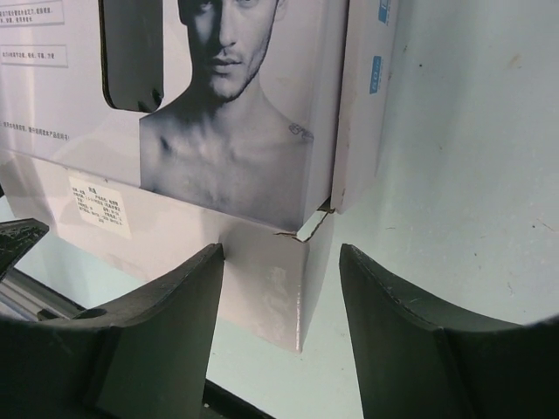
Need to know if the surface at (395, 178) is further from the camera than the box located at (237, 131). Yes or no? yes
I'd like to know which is nearer the camera: the surface at (447, 239) or the surface at (240, 146). surface at (240, 146)
Distance from the surface at (240, 146) to the box located at (237, 131)? I need it in inches. Just the number. 0.2
Is the surface at (316, 67) less than 2 in from the camera? Yes or no? no
Looking at this photo, what's the depth of the surface at (49, 260)? I need it in inches. Just the number. 19.2
